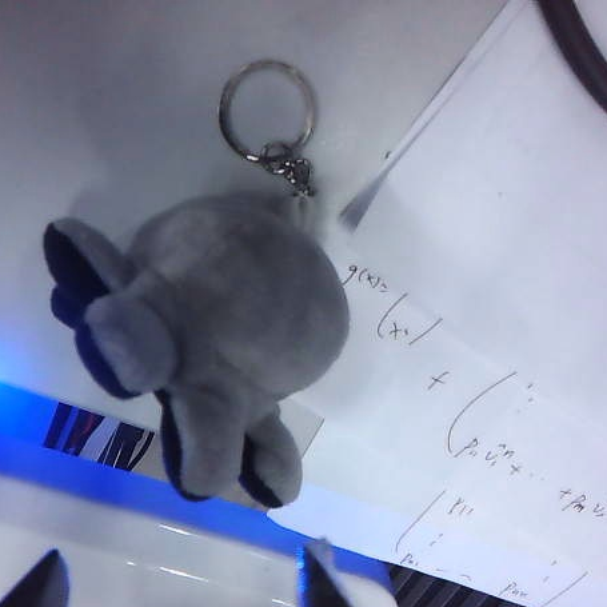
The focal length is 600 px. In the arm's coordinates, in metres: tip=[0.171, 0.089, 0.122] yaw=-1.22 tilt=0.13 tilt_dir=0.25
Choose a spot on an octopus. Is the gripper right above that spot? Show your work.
Octopus: pixel (223, 322)
Where the gripper would land: (191, 466)
Gap right in the image ≈ 0.005 m
Gap up in the image ≈ 0.019 m
Image right, in the arm's axes = (cos(yaw), sin(yaw)) = (cos(-1.22), sin(-1.22)) = (0.344, -0.939)
Image up, in the arm's axes = (-sin(yaw), cos(yaw)) = (0.939, 0.344)
Move = gap right × image right + gap up × image up = 0.005 × (0.344, -0.939) + 0.019 × (0.939, 0.344) = (0.020, 0.002) m
Target = tip + move = (0.171, 0.089) + (0.020, 0.002) = (0.191, 0.091) m
Distance to move = √(0.020² + 0.002²) = 0.02010 m
Lined up (within 0.02 m)? 0.02010 ≥ 0.02, so no
